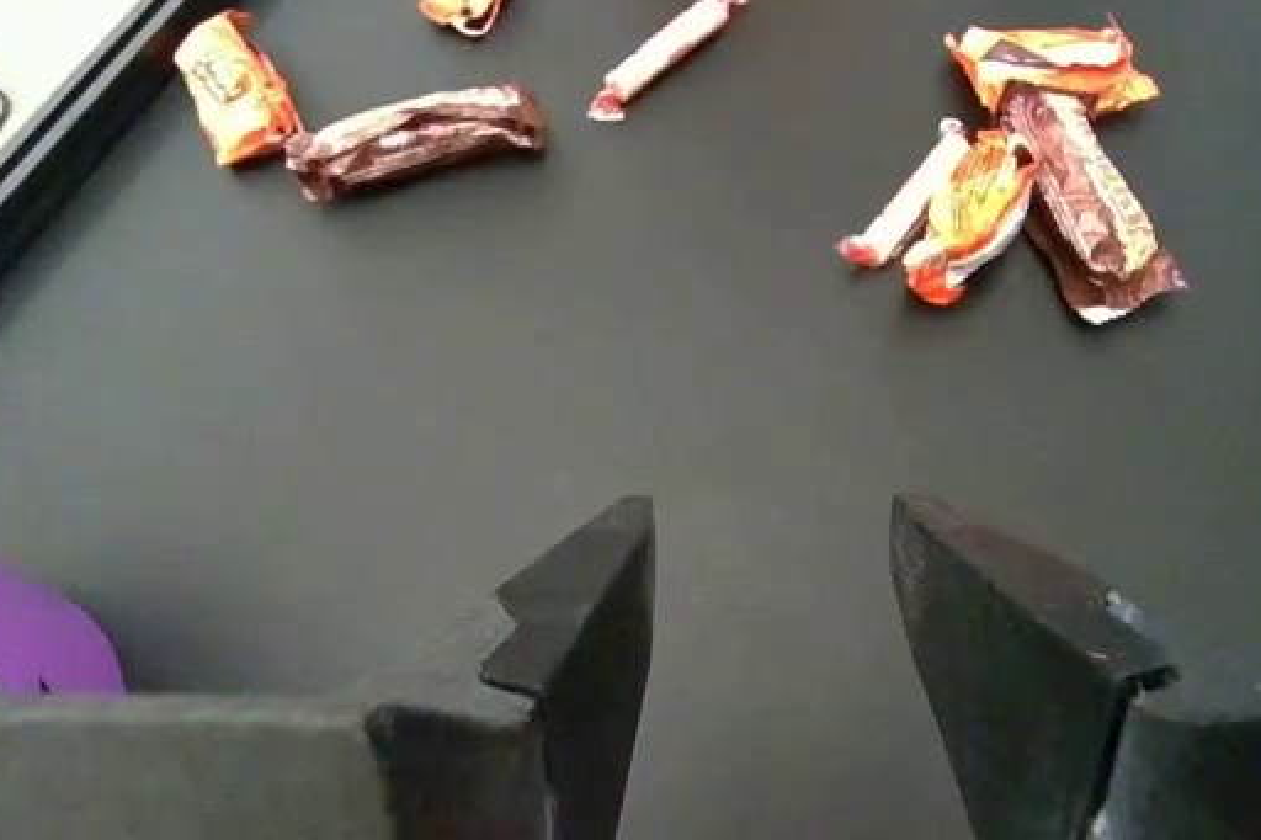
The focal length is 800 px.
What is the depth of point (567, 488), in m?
0.263
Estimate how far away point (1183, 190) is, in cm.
30.5
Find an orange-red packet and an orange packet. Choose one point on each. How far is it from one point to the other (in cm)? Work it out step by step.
Orange-red packet: at (1067, 60), depth: about 30.8 cm
Orange packet: at (235, 84), depth: about 32.3 cm
Gap across the image: about 33.3 cm
Depth gap = 32.3 - 30.8 = 1.5 cm
Straight-line distance = sqrt(gap across the image^2 + depth gap^2) = sqrt(33.3^2 + 1.5^2) = 33.3 cm
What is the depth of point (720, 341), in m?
0.284
